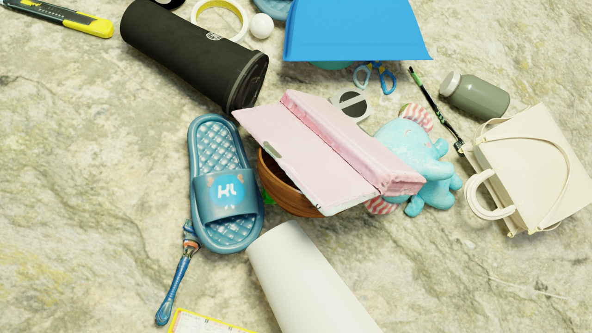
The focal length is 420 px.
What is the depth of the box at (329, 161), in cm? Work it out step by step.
Edges: (232, 112), (425, 181)
Actual size ≈ 27.6 cm
Size in the image = √((425 - 232)² + (181 - 112)²) = 205 px
Distance from the camera = focal length × actual size / size in the image = 420 × 27.6 / 205 = 56.5 cm
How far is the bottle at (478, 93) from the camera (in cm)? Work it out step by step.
Edges: (443, 80), (505, 111)
Actual size ≈ 12.1 cm
Size in the image = √((505 - 443)² + (111 - 80)²) = 69 px
Distance from the camera = focal length × actual size / size in the image = 420 × 12.1 / 69 = 73.7 cm
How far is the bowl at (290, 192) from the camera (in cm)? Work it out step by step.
Edges: (258, 148), (322, 217)
Actual size ≈ 12.7 cm
Size in the image = √((322 - 258)² + (217 - 148)²) = 94 px
Distance from the camera = focal length × actual size / size in the image = 420 × 12.7 / 94 = 56.7 cm
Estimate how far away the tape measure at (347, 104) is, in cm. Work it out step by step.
Edges: (340, 89), (362, 120)
Actual size ≈ 6.3 cm
Size in the image = √((362 - 340)² + (120 - 89)²) = 38 px
Distance from the camera = focal length × actual size / size in the image = 420 × 6.3 / 38 = 69.6 cm
